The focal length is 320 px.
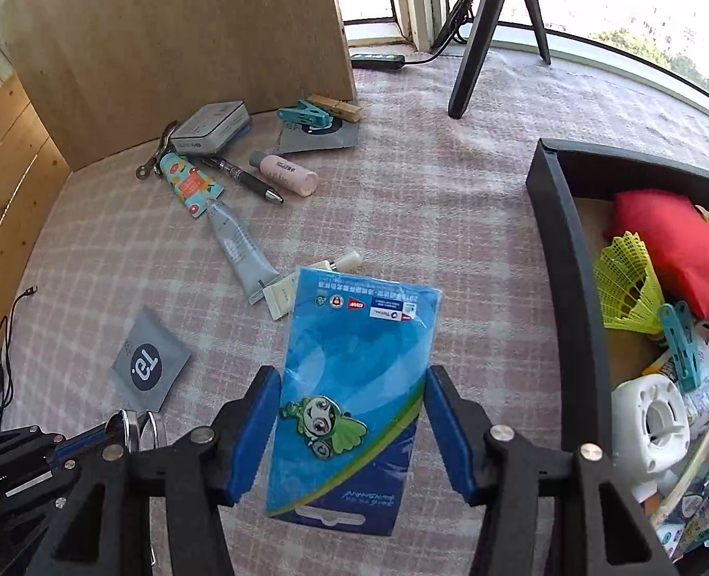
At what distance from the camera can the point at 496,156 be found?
0.22 metres

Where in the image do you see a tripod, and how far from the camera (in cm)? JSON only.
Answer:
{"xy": [487, 28], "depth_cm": 18.3}

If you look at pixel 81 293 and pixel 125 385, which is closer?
pixel 125 385

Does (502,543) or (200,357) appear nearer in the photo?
(502,543)

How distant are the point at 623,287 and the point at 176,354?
1.024 feet

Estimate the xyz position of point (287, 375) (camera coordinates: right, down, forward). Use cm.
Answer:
(-2.5, 3.3, 11.8)

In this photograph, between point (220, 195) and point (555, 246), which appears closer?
point (555, 246)

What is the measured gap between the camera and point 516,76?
0.26 m

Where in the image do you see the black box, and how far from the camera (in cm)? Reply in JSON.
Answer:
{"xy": [568, 274], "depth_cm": 14.9}

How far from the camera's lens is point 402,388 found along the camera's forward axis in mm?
114

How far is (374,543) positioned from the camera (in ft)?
0.47

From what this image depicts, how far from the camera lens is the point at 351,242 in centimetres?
22.1

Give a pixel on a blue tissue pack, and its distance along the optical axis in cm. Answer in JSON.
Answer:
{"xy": [351, 384], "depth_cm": 11.5}

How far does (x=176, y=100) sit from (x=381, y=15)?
279 mm

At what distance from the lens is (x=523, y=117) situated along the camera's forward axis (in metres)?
0.24

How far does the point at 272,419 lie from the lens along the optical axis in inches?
4.11

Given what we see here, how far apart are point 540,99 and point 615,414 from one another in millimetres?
293

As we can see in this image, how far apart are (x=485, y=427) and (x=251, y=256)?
191 millimetres

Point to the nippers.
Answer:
(139, 426)

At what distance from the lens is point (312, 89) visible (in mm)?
275

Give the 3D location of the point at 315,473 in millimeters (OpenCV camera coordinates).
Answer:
(-15, 71, 108)
